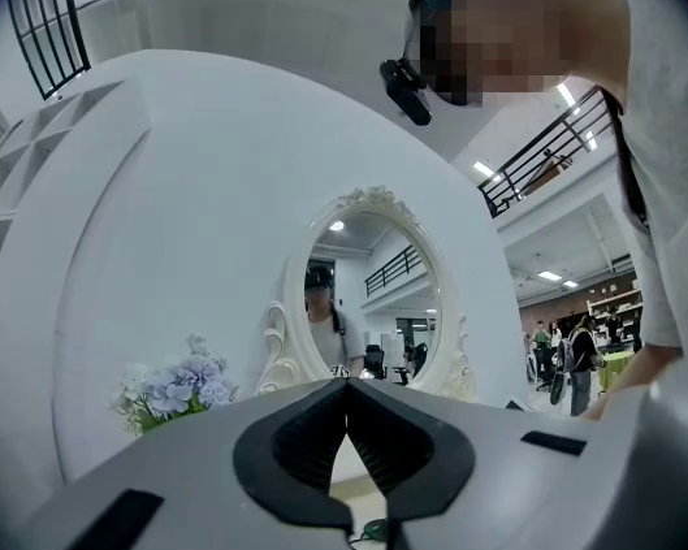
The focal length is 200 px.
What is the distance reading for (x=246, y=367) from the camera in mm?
385

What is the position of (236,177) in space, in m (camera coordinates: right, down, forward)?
(-0.347, -0.317, 0.550)

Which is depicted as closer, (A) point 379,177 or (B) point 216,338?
(B) point 216,338

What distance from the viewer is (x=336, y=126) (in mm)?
800

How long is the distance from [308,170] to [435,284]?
598mm

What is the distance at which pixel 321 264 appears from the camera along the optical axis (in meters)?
0.56

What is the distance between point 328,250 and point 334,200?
158mm

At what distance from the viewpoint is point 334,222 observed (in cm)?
58.8

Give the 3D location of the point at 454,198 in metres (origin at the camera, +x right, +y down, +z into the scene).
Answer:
(0.587, -0.411, 0.931)

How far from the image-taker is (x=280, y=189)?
0.58 m

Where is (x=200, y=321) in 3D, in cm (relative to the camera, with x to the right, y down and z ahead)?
(-33.1, 10.7, 38.8)

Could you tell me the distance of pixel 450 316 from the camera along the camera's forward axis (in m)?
0.60

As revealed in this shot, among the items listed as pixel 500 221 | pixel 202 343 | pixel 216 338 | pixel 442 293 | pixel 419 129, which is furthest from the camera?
pixel 419 129

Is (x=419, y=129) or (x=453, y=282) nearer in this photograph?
(x=453, y=282)

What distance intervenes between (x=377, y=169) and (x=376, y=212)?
25.2cm

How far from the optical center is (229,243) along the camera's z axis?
18.66 inches

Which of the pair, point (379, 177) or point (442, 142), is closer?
point (379, 177)

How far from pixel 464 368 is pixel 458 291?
0.27 m

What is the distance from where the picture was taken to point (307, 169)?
64.0cm

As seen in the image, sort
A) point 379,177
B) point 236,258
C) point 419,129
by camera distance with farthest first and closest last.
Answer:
1. point 419,129
2. point 379,177
3. point 236,258

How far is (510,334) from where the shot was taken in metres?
0.75

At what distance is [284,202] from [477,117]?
4802mm

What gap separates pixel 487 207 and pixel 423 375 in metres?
1.22
